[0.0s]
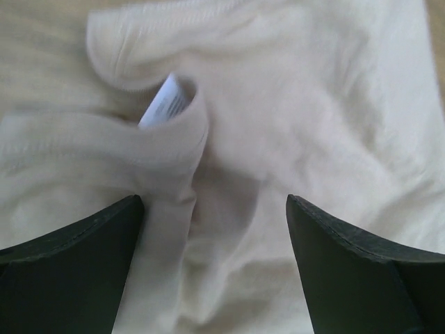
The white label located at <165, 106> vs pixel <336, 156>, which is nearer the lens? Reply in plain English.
Of the white label located at <165, 106> and pixel <336, 156>, the shallower in depth is the white label located at <165, 106>.
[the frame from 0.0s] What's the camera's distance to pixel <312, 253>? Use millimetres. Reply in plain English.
The distance from the camera to pixel <312, 253> is 109 millimetres.
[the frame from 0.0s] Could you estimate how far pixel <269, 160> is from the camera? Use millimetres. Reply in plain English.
Pixel <269, 160> lies at roughly 165 millimetres from the camera.
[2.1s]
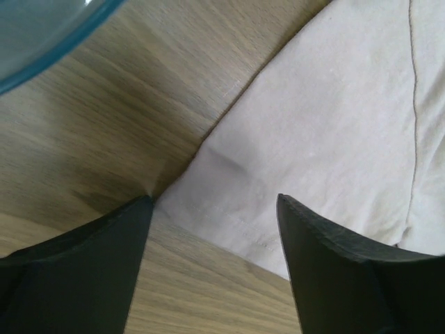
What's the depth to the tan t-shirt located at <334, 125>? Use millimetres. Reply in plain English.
The range from the camera to the tan t-shirt located at <334, 125> is 173 millimetres.
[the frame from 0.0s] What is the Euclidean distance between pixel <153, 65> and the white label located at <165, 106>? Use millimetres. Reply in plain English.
Pixel <153, 65> and the white label located at <165, 106> sit about 20 millimetres from each other.
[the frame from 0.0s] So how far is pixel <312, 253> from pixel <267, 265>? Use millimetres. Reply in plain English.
distance from pixel <312, 253> to pixel <267, 265> is roughly 82 millimetres
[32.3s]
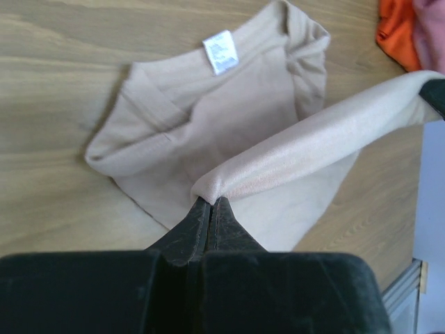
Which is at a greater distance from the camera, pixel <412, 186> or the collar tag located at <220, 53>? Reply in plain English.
In this photo, of pixel <412, 186> and the collar tag located at <220, 53>, the more distant one is pixel <412, 186>.
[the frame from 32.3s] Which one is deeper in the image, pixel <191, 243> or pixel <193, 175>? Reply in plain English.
Comparing pixel <193, 175> with pixel <191, 243>, the object at greater depth is pixel <193, 175>.
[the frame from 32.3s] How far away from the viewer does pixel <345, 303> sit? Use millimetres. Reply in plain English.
Pixel <345, 303> appears at a camera distance of 30 millimetres.
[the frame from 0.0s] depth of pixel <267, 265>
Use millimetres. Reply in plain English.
Measured from the camera, pixel <267, 265> is 184 millimetres away.
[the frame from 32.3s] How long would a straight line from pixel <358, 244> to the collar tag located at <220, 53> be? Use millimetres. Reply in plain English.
Going straight from pixel <358, 244> to the collar tag located at <220, 53> covers 408 millimetres.
